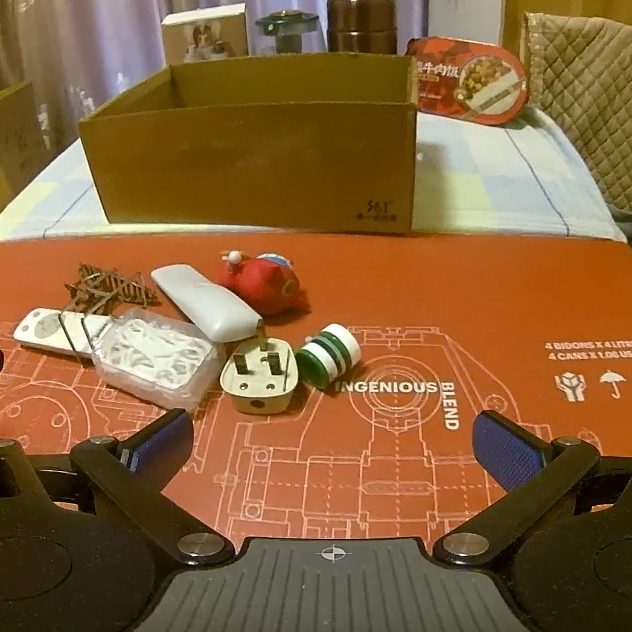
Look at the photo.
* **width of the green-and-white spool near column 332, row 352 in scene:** 4.2 centimeters.
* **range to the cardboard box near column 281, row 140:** 36.4 centimeters.
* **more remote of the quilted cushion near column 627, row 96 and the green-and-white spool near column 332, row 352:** The quilted cushion.
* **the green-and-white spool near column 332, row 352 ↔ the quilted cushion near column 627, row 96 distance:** 75.9 centimeters.
